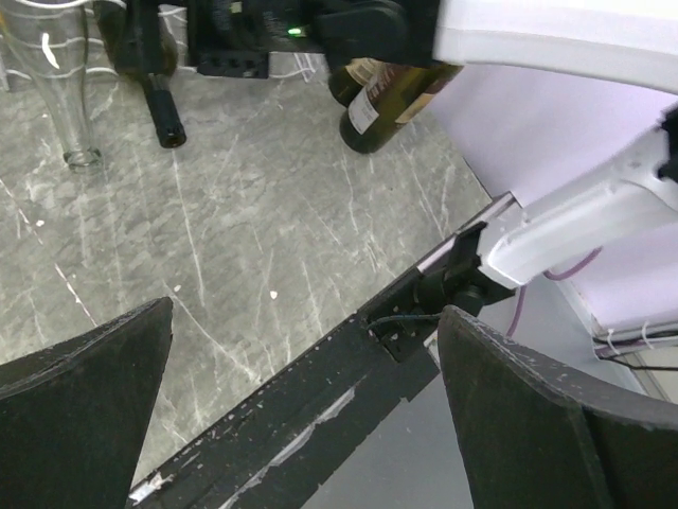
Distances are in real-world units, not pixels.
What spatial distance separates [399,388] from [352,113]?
360mm

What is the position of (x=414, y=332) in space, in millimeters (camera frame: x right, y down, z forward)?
(95, 99, 582)

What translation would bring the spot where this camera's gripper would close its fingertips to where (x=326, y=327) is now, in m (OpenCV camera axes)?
(-0.003, 0.067, 0.390)

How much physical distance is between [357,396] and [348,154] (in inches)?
12.91

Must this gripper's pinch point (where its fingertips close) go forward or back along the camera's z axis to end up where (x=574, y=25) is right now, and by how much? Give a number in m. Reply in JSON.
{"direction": "forward", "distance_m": 0.115}

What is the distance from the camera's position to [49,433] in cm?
7.9

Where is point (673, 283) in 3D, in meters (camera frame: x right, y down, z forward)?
(0.484, 0.042, 0.673)

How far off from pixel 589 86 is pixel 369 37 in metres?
0.482

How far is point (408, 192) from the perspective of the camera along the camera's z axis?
2.227 ft

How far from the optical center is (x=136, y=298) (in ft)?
1.467

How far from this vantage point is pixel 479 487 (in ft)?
0.370

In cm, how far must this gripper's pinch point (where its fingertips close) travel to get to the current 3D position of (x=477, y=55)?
22.5

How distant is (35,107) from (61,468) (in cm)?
50.1

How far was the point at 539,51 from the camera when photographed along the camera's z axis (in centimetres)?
27.9

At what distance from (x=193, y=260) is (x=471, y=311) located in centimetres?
31.1

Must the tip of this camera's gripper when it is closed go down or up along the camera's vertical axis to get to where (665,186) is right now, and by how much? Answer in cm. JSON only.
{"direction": "up", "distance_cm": 6.5}

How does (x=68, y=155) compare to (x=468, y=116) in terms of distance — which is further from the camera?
(x=468, y=116)

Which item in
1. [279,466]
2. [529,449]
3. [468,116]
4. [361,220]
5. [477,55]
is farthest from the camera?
[468,116]

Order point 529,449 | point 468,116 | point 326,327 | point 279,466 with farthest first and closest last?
1. point 468,116
2. point 326,327
3. point 279,466
4. point 529,449

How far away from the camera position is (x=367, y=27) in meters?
0.283

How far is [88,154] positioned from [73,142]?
1.6cm

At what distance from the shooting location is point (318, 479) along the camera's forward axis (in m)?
0.469

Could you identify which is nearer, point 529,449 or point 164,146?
point 529,449

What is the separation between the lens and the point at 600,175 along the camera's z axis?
1.215 ft

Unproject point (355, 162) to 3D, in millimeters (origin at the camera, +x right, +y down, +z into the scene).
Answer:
(23, -129, 649)

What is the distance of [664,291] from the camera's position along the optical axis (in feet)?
2.253
